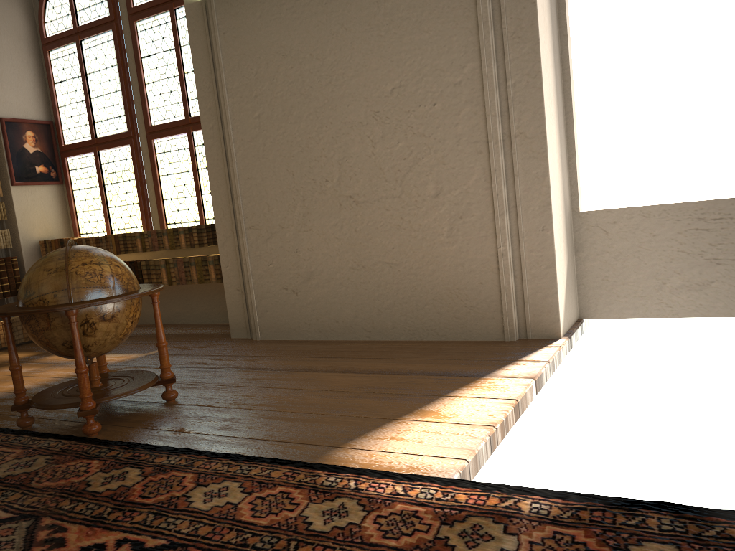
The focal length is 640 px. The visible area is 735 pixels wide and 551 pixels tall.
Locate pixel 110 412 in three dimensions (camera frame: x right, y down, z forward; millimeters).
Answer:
(-2113, 1021, 5241)

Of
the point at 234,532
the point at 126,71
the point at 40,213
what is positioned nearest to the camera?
the point at 234,532

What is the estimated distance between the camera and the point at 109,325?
484 centimetres

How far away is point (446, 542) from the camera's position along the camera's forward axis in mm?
2647

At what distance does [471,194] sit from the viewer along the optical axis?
241 inches

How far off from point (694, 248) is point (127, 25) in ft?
26.1

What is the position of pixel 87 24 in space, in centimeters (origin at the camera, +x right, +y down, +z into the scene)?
(-411, -387, 935)

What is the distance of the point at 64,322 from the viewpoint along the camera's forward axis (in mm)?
4673

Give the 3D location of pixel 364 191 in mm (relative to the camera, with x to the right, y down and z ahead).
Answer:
(-26, -1006, 6643)

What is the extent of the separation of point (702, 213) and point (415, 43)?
3.21 m

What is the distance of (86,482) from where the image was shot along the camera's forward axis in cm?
372

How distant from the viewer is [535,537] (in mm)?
2610

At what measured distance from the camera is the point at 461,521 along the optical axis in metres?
2.80

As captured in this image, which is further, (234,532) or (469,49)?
(469,49)

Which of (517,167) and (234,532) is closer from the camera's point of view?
(234,532)

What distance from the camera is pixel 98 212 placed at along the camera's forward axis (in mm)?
9986

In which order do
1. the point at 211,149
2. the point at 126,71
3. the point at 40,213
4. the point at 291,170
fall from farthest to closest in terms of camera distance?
the point at 40,213 → the point at 126,71 → the point at 211,149 → the point at 291,170

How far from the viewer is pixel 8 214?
31.6 ft

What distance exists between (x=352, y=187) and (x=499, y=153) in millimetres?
1614

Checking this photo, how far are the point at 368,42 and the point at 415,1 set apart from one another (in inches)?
23.8

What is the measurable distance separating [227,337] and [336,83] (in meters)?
3.41

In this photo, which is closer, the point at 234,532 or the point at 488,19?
the point at 234,532

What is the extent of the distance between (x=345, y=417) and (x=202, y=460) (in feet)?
3.39
